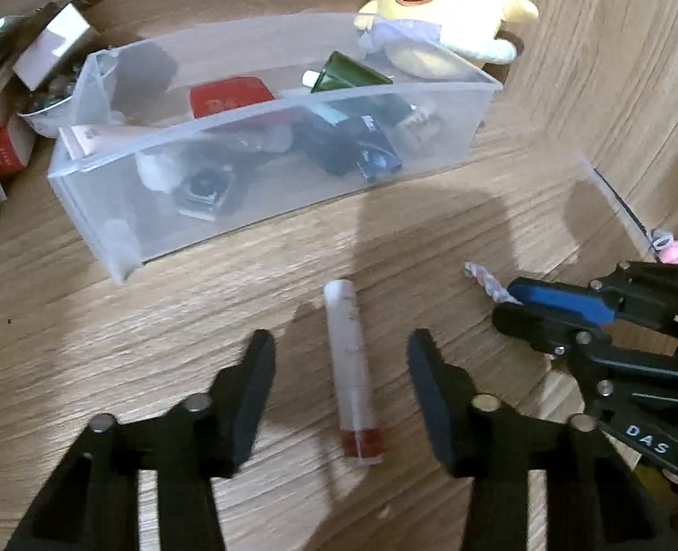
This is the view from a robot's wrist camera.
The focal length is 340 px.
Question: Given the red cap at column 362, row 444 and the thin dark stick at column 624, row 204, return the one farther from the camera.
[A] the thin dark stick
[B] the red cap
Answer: [A] the thin dark stick

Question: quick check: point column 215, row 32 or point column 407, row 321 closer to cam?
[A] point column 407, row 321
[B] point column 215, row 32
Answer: [A] point column 407, row 321

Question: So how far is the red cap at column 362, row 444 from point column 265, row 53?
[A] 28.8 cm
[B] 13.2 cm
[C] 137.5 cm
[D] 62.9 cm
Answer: [A] 28.8 cm

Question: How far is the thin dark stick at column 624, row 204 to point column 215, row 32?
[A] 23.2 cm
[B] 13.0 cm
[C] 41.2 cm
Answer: [C] 41.2 cm

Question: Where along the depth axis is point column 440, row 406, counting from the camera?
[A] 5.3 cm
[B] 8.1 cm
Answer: [B] 8.1 cm

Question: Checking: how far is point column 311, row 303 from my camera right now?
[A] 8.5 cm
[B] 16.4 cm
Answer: [B] 16.4 cm

